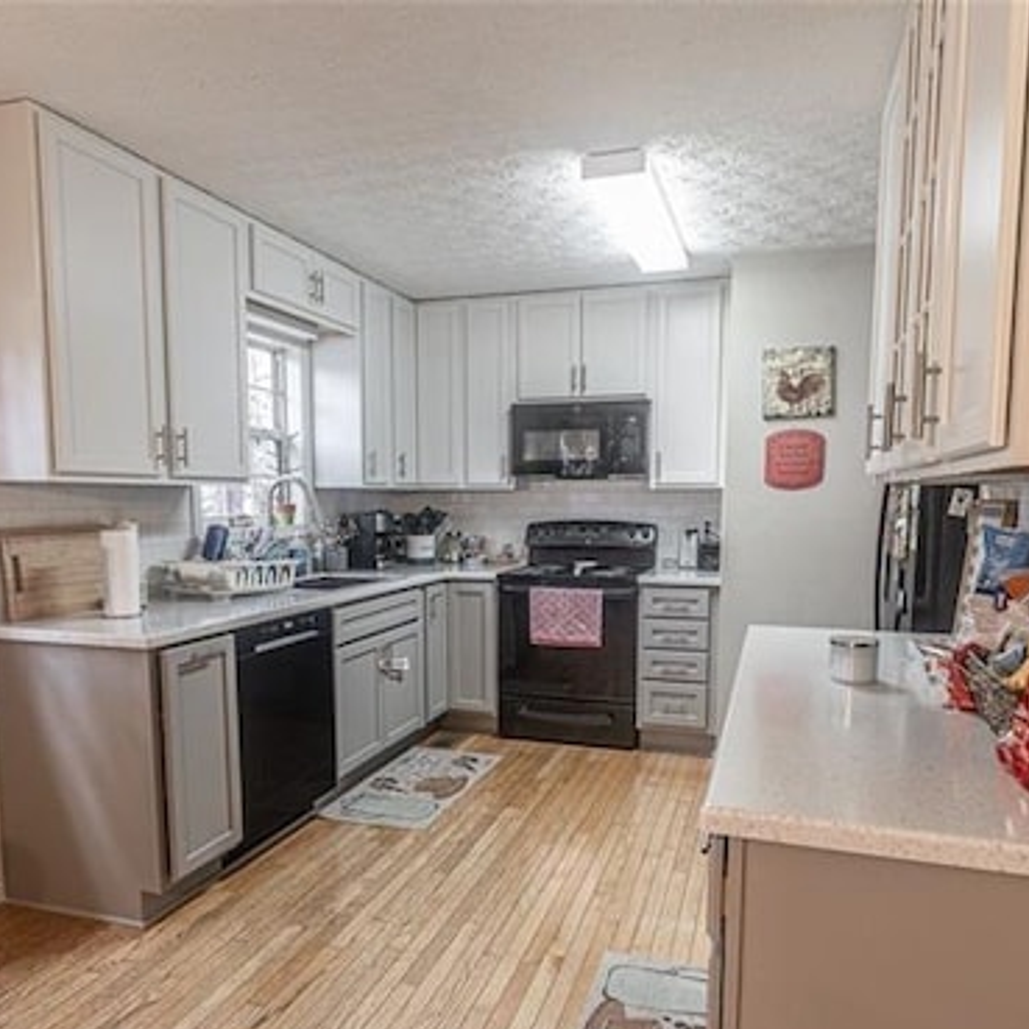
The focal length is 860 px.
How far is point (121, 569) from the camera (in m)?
2.873
